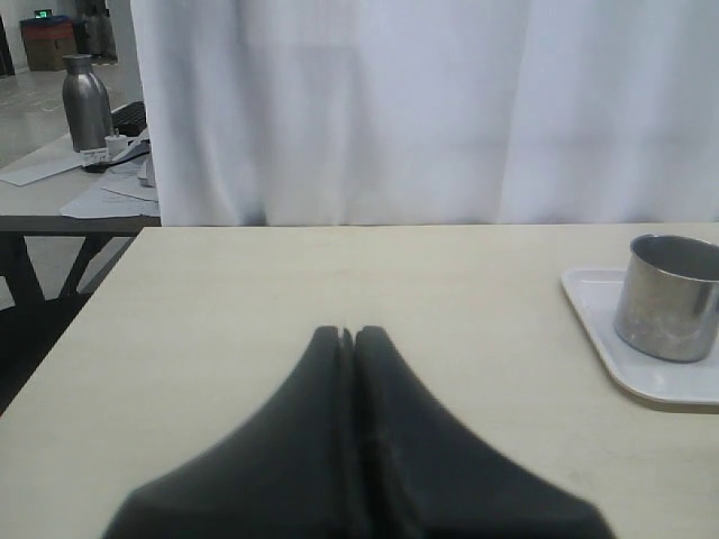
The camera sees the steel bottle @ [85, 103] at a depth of 36.7 inches.
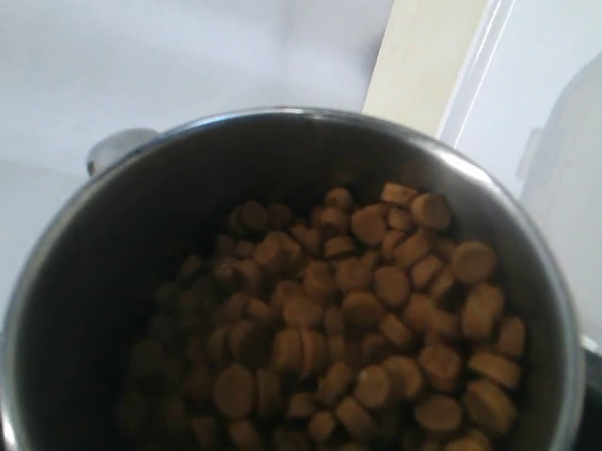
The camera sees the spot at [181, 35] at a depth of 15.8 inches.
